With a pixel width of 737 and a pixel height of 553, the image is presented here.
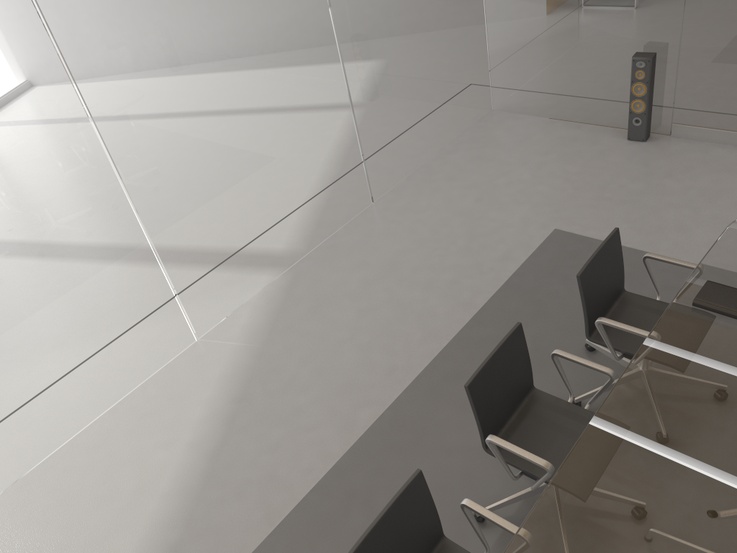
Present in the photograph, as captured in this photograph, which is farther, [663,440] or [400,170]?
[400,170]

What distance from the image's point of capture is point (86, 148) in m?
3.41

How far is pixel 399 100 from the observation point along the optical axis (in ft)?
17.1

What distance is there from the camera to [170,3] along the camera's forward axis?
3.53 m

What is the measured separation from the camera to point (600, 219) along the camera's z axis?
4.55m

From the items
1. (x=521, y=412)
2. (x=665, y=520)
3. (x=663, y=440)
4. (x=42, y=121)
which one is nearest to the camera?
(x=665, y=520)

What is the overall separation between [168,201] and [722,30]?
404cm

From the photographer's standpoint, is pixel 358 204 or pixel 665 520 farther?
pixel 358 204

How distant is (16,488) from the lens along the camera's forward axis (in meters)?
3.60

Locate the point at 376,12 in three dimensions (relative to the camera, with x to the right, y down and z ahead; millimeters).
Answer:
(62, -1962, 4747)

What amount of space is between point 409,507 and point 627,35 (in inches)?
171

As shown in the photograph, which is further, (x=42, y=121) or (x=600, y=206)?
(x=600, y=206)

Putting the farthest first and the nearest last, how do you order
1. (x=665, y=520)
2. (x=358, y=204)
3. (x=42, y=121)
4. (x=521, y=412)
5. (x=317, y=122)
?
(x=358, y=204)
(x=317, y=122)
(x=42, y=121)
(x=521, y=412)
(x=665, y=520)

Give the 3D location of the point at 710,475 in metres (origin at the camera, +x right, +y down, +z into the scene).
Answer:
(1.12, 0.66, 2.10)

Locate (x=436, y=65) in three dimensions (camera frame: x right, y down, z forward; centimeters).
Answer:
(58, -180, 546)

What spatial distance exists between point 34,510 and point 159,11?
280 centimetres

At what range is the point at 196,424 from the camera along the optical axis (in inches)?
147

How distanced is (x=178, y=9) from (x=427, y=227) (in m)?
2.30

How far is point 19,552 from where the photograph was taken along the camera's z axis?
3.26 meters

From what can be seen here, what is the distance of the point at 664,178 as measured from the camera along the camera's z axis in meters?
4.81

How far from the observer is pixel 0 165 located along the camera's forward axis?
312 centimetres

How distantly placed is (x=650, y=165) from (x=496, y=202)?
4.03ft

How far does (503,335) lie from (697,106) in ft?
8.91
